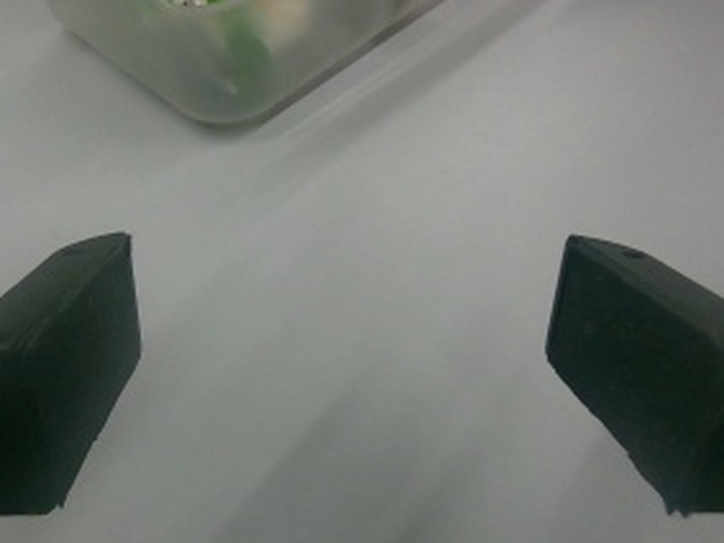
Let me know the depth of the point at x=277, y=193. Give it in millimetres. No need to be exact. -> 182
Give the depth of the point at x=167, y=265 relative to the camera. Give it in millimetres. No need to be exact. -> 165
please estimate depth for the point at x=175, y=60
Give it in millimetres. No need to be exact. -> 174
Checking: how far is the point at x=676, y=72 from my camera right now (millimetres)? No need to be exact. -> 217
